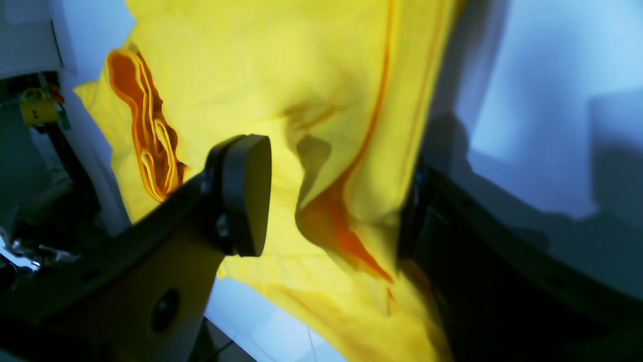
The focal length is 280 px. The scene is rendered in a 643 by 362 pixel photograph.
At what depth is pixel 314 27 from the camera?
0.11 metres

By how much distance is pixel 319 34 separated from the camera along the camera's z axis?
10.6cm

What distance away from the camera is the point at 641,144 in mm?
75

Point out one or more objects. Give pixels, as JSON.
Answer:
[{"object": "T-shirt", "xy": [281, 66]}]
